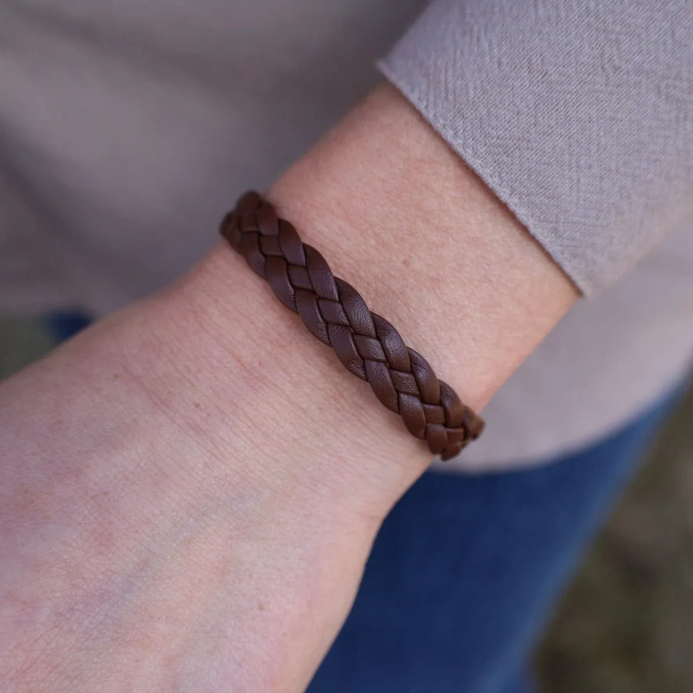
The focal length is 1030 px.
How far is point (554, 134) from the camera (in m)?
0.180
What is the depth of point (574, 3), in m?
0.173
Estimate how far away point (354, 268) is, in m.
0.189
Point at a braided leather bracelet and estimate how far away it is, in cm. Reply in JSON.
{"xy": [349, 327], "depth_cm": 18.6}
